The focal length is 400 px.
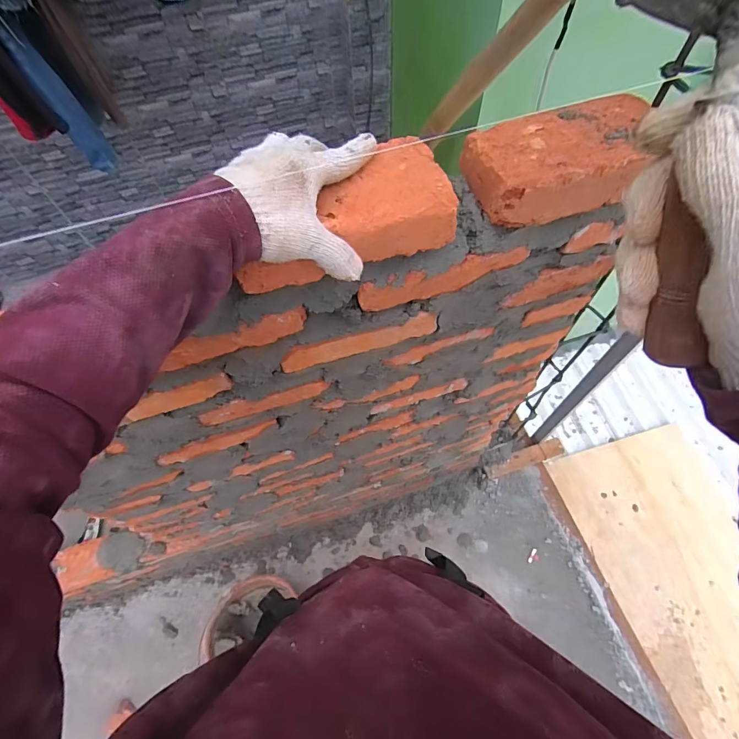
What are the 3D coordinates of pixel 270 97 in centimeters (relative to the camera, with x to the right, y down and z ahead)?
(-38.4, -105.8, 154.0)

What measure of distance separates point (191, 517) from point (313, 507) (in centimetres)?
37.1

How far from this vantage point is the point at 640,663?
3.595 feet

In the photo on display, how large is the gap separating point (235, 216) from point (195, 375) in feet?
0.716

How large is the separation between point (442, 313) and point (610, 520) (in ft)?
7.338

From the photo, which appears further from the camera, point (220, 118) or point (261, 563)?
point (220, 118)

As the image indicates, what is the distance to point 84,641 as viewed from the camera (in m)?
1.176

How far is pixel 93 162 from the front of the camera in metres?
1.113

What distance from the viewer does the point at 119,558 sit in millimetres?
1022

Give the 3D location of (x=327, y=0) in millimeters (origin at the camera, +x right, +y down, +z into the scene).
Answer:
(-142, -1240, 1333)

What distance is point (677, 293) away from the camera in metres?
0.196

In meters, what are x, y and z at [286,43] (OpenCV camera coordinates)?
(-0.297, -1.159, 1.411)

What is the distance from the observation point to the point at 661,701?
1.054 metres

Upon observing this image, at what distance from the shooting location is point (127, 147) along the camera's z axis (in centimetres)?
150.3

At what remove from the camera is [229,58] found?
1.382m

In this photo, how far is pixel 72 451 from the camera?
0.243 meters

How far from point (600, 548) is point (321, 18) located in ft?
8.702

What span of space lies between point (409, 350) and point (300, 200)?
0.279m

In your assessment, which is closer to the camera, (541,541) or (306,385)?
(306,385)

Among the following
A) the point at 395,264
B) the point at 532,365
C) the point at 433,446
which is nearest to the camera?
the point at 395,264

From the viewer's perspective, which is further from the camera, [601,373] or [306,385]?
[601,373]

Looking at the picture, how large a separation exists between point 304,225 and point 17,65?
1.080 m

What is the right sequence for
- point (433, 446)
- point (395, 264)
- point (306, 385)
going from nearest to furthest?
1. point (395, 264)
2. point (306, 385)
3. point (433, 446)
